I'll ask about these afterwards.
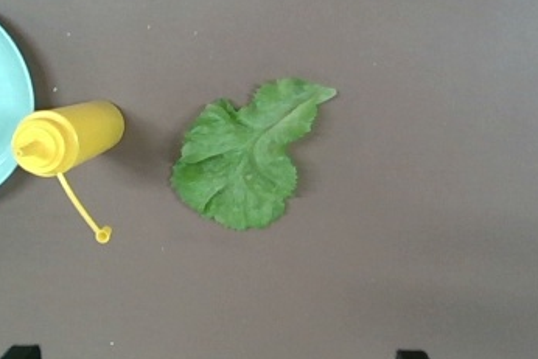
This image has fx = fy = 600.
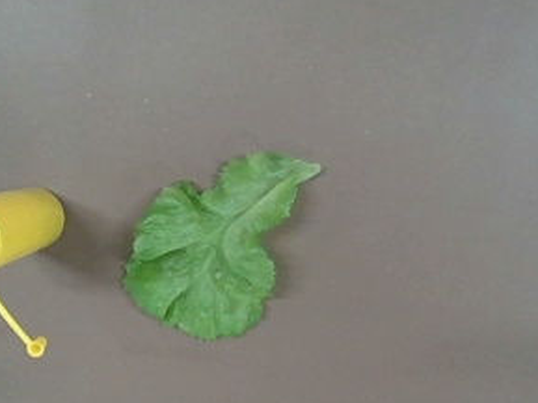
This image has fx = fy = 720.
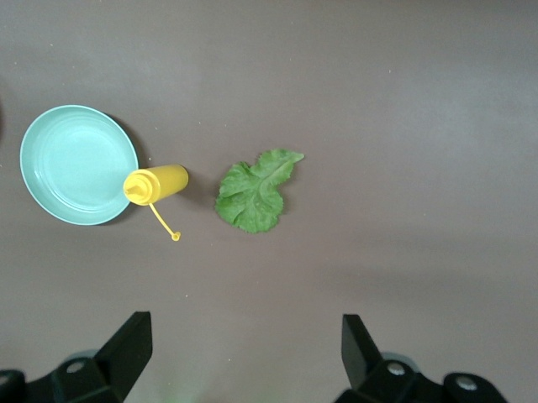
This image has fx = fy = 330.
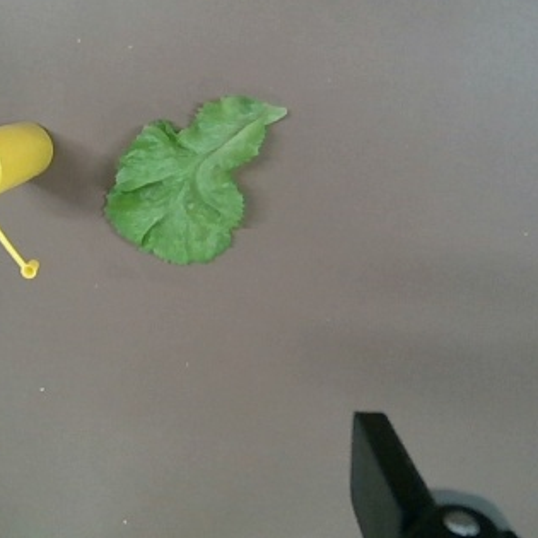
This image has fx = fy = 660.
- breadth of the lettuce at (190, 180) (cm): 9.8
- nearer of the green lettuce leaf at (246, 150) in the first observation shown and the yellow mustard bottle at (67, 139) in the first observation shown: yellow mustard bottle
